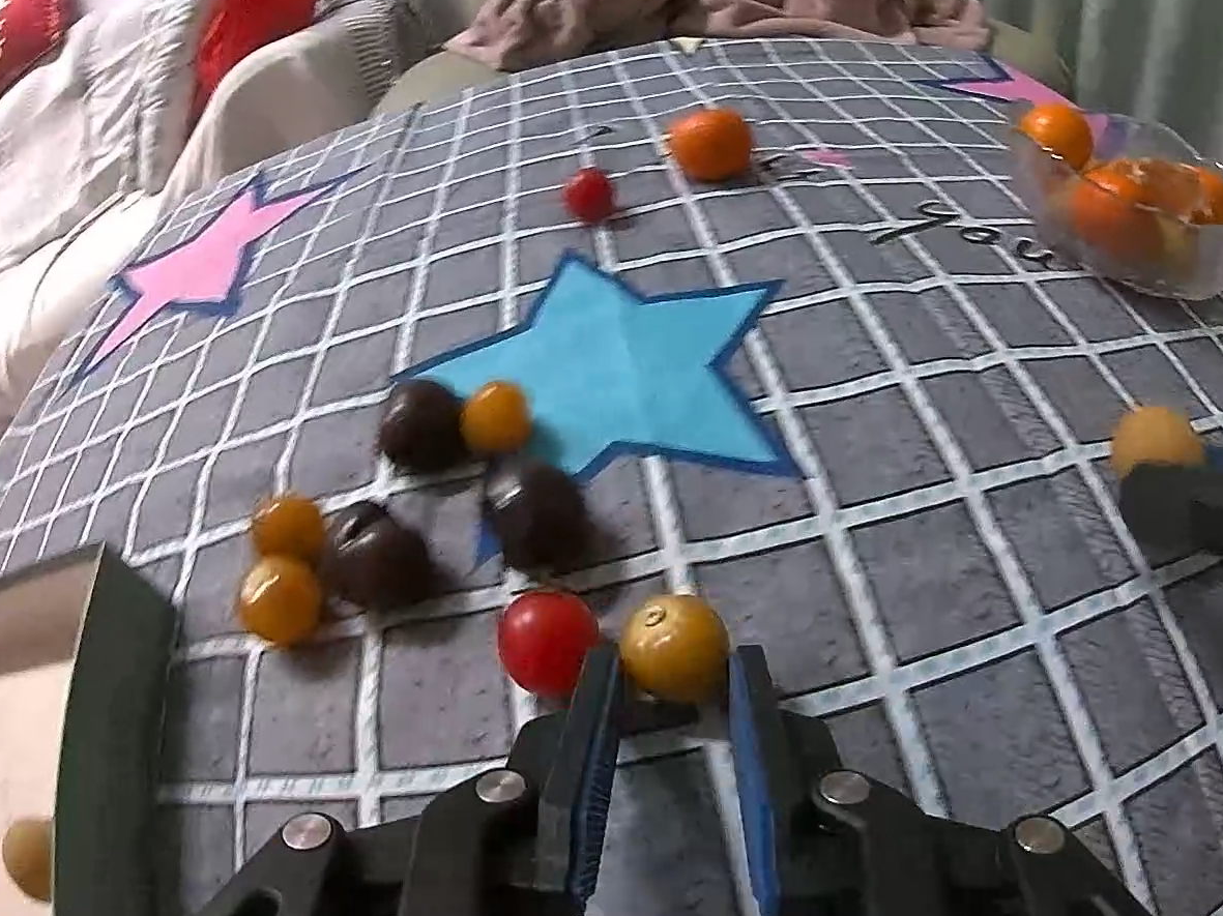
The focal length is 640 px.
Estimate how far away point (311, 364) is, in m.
0.212
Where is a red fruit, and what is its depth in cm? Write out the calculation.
Position in the image: (546, 632)
Edge pixels: (520, 685), (568, 593)
Size in pixels = √((568 - 520)² + (685 - 593)²) = 104 px
Real size ≈ 2.1 cm
Distance = focal length × real size / size in pixels = 640 × 2.1 / 104 = 12.9 cm
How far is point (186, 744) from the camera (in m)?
0.125
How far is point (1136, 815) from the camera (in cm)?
9.9
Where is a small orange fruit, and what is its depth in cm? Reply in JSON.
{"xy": [707, 142], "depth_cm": 24.4}
